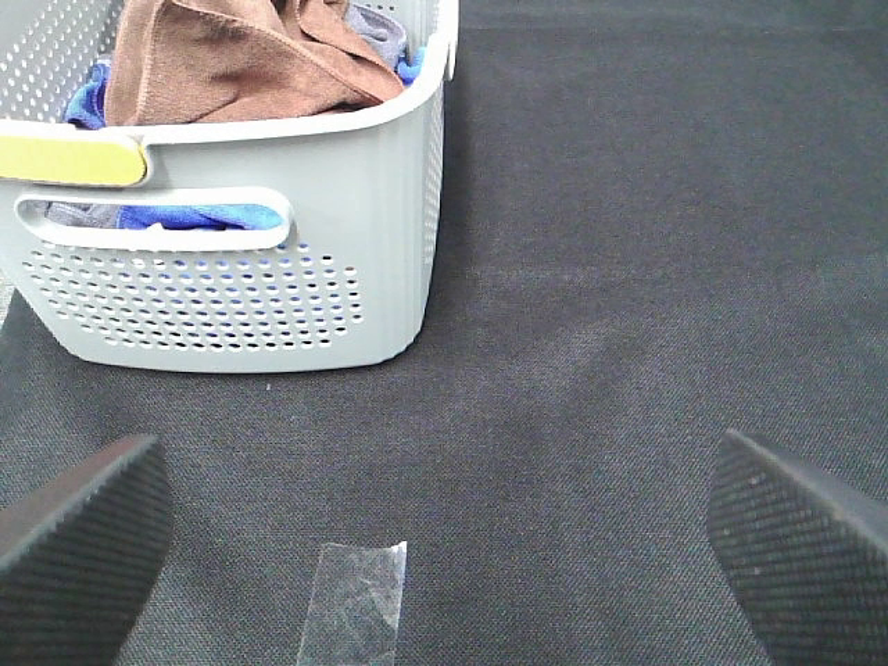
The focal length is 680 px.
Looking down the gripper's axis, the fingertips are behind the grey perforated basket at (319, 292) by 23.6cm.
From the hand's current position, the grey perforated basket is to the left.
